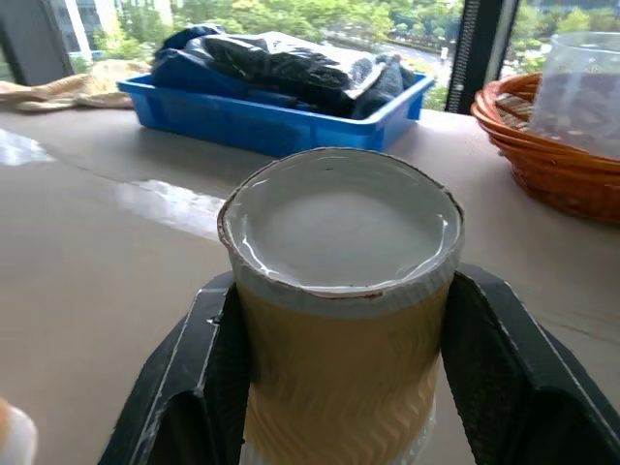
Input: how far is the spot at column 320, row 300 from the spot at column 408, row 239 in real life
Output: approx. 1.0 inches
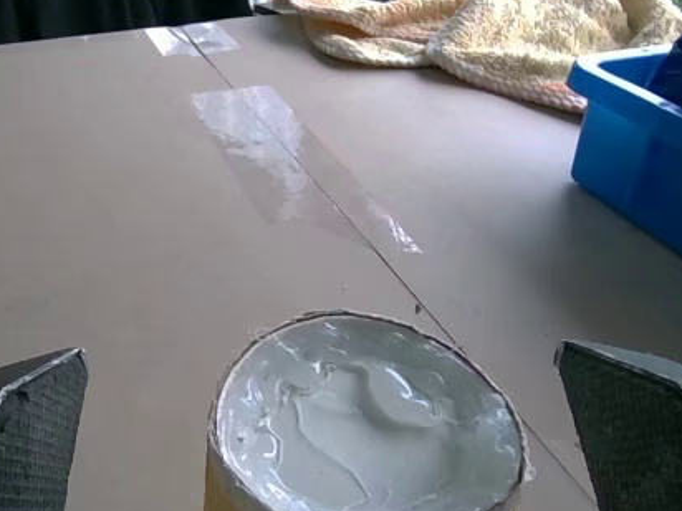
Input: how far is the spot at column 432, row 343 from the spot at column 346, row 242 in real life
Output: approx. 7.2 inches
